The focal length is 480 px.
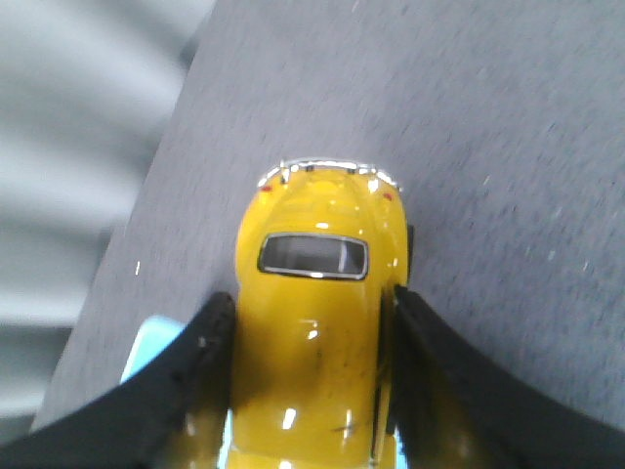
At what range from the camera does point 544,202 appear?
0.32 m

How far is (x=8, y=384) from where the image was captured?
0.42 meters

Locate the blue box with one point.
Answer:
(147, 353)

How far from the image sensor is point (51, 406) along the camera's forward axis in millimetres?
444

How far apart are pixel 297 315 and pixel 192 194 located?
0.36 m

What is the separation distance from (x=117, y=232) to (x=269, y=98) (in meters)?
0.20

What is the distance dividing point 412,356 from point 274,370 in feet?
0.08

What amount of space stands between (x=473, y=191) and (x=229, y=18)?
29.6 cm

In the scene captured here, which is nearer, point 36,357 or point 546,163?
point 546,163

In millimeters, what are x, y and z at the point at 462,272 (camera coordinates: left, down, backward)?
(-102, 39, -329)

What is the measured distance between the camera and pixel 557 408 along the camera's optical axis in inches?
2.74

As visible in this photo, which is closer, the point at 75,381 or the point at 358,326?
the point at 358,326

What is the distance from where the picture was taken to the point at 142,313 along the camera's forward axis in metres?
0.43

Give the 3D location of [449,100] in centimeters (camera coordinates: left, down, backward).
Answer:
(-10.3, -8.6, -36.3)

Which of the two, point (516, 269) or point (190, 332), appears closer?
point (190, 332)

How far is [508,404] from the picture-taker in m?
0.07

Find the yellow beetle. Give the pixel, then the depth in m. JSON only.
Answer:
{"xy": [317, 323], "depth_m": 0.100}

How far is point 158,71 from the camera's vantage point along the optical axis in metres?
0.45

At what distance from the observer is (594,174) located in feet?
1.02
